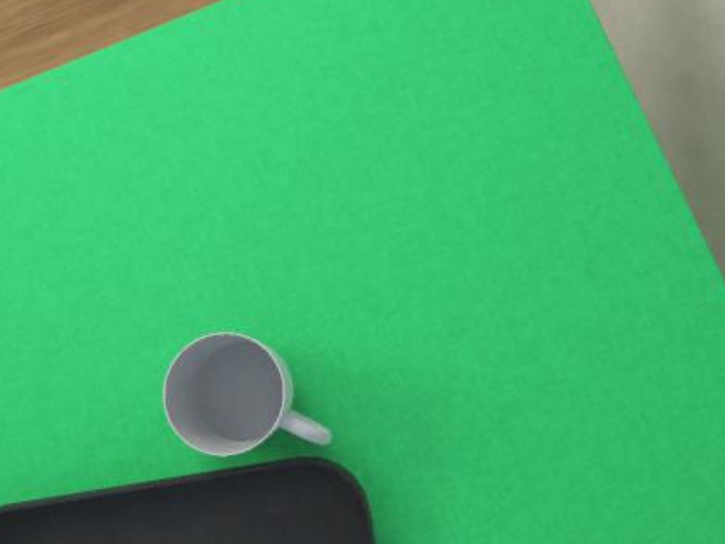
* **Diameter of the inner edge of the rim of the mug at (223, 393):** 78 millimetres
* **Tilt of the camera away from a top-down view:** 7°
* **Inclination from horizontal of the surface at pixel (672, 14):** 90°
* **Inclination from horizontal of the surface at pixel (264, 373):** 0°
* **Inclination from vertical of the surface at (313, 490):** 90°
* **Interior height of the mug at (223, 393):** 79 millimetres
